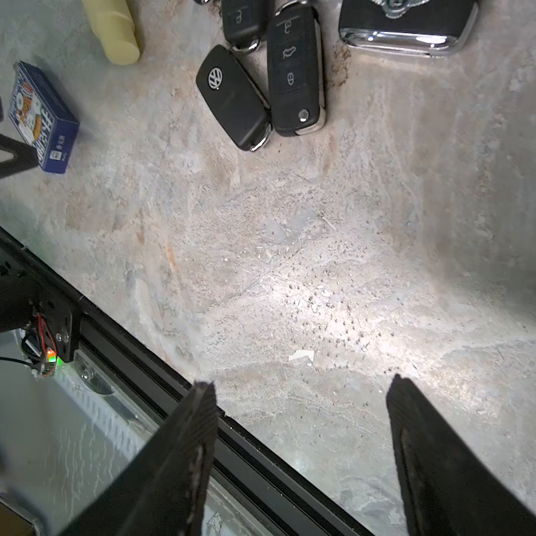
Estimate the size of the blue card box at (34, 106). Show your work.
True size ≈ 10.8 cm
Endpoints: (15, 76), (69, 160)
Size in the image = sqrt((69 - 15)^2 + (160 - 76)^2) = 100 px
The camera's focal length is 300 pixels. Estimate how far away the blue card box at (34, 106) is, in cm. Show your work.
Depth = focal length * true size / size in the image = 300 * 10.8 / 100 = 32.4 cm
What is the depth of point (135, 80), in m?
0.268
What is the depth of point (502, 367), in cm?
15.5
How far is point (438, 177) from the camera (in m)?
0.164
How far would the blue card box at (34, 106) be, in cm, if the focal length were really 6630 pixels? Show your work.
Depth = focal length * true size / size in the image = 6630 * 10.8 / 100 = 716.0 cm
